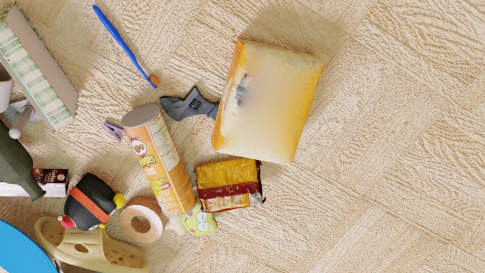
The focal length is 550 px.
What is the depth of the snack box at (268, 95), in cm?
95.8
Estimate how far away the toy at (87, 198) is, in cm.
107.3
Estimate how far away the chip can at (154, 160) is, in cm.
104.2
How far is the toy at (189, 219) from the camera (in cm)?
113.4
